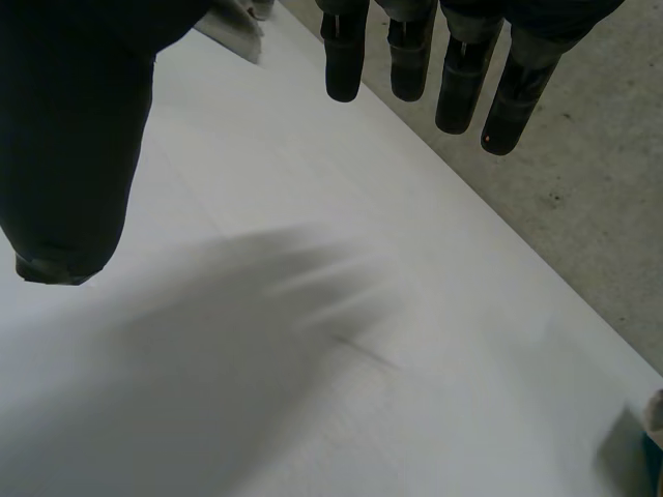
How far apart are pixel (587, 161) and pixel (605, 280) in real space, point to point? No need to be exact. 17cm
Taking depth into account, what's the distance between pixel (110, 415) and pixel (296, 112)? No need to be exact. 36cm
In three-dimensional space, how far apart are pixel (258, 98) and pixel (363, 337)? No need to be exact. 27cm
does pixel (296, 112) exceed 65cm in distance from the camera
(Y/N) N
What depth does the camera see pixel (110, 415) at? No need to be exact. 13cm
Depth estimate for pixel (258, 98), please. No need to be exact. 39cm
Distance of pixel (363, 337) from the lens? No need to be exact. 23cm
